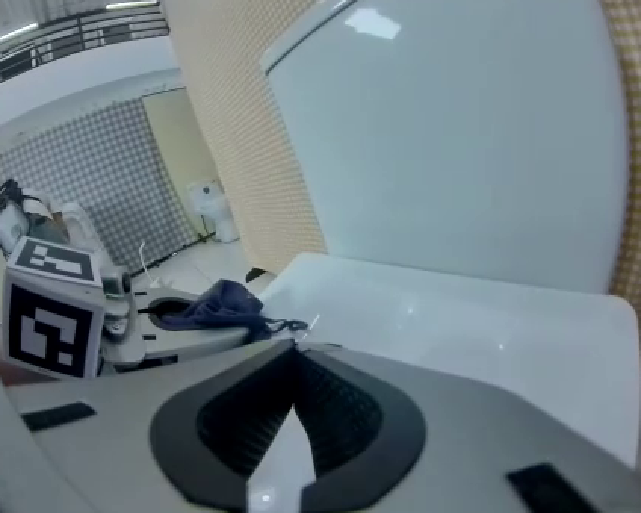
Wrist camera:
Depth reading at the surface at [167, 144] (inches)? 66.7 in.
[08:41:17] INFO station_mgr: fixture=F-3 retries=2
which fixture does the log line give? The log line gives fixture F-3.
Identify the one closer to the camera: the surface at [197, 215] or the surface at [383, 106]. The surface at [383, 106].
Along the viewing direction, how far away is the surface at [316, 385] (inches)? 3.5 in.
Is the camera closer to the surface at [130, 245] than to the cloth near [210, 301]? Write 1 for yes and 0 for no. 0
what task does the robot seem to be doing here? Possibly handling a dark blue cloth
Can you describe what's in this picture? A black-lined gripper faces a glossy white surface and panel, with a dark blue cloth and a cube bearing black-and-white markers to the left, and checked walls behind.
